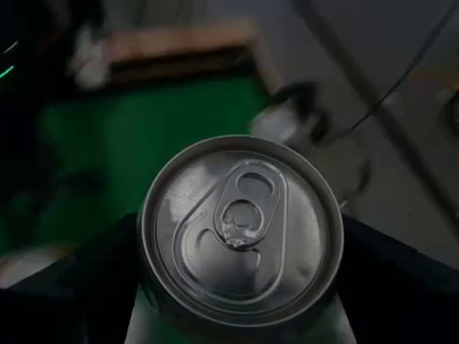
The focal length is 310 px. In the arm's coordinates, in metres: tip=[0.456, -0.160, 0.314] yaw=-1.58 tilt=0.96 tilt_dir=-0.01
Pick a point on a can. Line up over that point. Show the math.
Can: pixel (241, 220)
Going straight down, the gripper lands at: (226, 226)
Error right in the image ≈ 0.002 m
Error up in the image ≈ -0.009 m
Image right, in the arm's axes = (cos(yaw), sin(yaw)) = (cos(-1.58), sin(-1.58)) = (-0.009, -1.000)
Image up, in the arm's axes = (-sin(yaw), cos(yaw)) = (1.000, -0.009)
Move = error right × image right + error up × image up = 0.002 × (-0.009, -1.000) + (-0.009) × (1.000, -0.009) = (-0.009, -0.002) m
Target = tip + move = (0.456, -0.160) + (-0.009, -0.002) = (0.447, -0.162) m
Distance to move = √((-0.009)² + (-0.002)²) = 0.009 m
Lined up already (within 0.02 m)? 0.009 < 0.02, so yes
